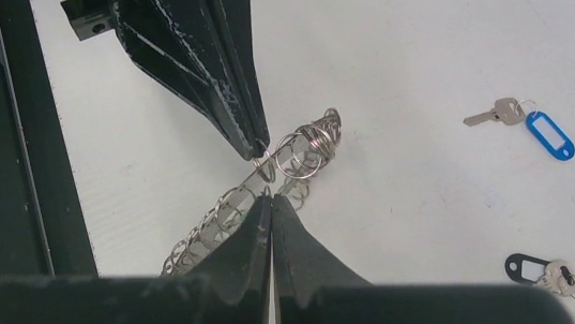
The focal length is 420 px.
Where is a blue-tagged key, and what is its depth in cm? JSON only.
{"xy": [544, 129], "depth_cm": 35.0}
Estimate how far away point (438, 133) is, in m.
0.350
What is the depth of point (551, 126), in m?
0.351
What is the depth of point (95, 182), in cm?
33.2
